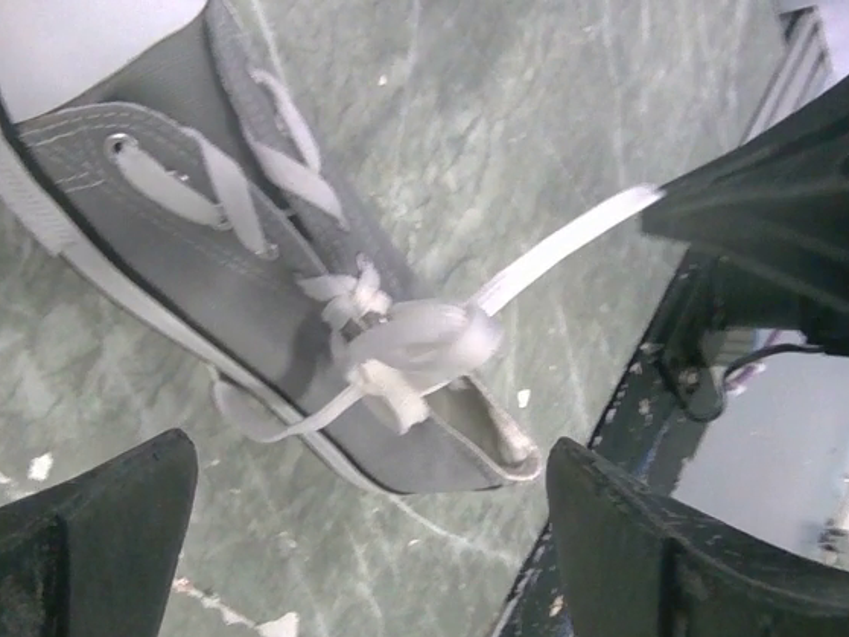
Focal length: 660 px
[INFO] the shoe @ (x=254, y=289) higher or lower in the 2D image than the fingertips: higher
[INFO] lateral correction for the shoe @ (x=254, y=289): left
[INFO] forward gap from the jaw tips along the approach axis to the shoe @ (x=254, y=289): 6.9 centimeters
